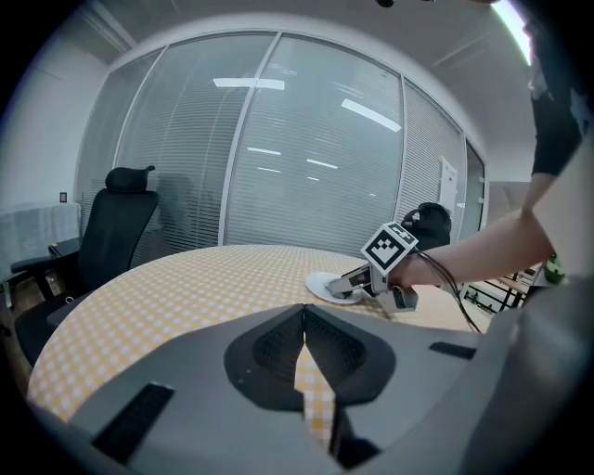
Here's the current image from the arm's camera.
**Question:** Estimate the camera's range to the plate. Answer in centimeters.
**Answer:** It's about 34.4 centimetres away.

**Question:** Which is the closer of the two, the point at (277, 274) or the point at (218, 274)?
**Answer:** That would be the point at (218, 274).

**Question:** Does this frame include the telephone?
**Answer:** No

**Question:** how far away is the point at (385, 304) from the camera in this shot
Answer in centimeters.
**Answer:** 23.4 centimetres from the camera.

